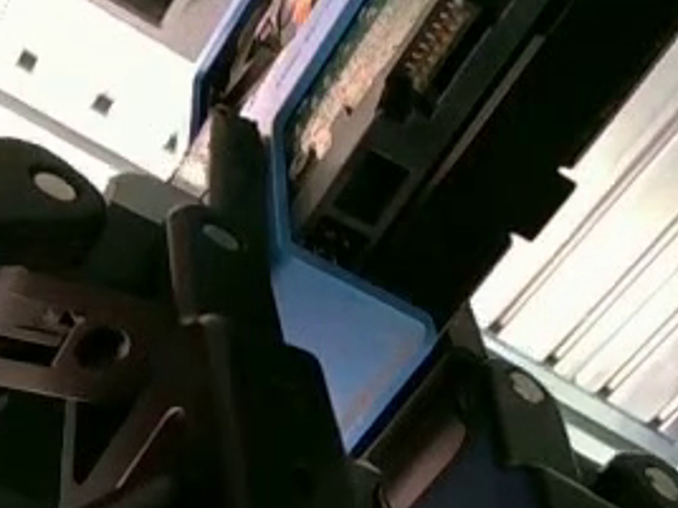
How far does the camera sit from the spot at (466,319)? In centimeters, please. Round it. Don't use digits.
fifteen centimetres
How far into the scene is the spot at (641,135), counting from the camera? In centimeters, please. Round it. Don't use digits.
fifty centimetres
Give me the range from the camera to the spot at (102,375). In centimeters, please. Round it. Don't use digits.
eleven centimetres
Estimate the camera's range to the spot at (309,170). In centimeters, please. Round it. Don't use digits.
fourteen centimetres
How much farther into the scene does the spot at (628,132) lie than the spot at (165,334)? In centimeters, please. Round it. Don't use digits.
thirty-nine centimetres
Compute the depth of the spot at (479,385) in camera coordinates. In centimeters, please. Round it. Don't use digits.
thirteen centimetres
